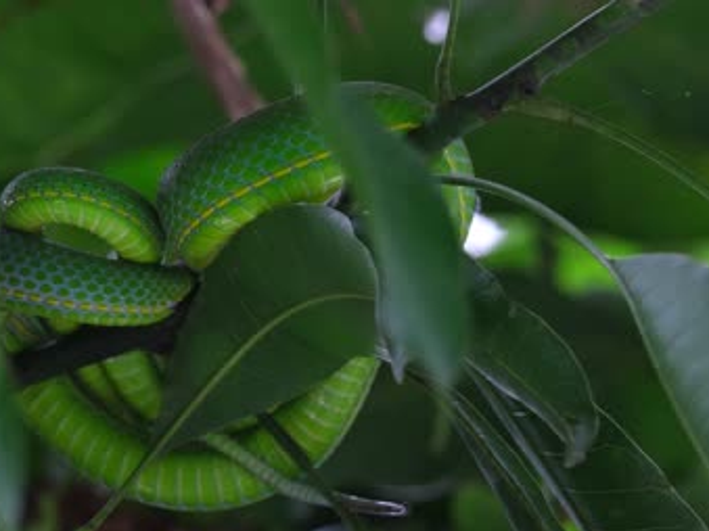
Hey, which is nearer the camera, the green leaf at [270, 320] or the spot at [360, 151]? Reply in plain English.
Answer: That would be the spot at [360, 151].
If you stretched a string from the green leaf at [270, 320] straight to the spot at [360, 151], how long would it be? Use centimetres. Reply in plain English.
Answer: 30 centimeters or so.
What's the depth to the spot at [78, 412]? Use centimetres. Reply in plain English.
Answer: It's 92 centimeters away.
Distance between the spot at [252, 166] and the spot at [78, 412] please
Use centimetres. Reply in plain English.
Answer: Close to 14 centimeters.
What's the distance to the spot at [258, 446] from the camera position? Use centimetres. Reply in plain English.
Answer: 92 centimeters from the camera.
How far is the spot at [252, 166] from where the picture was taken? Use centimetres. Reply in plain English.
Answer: The spot at [252, 166] sits about 85 centimeters away.
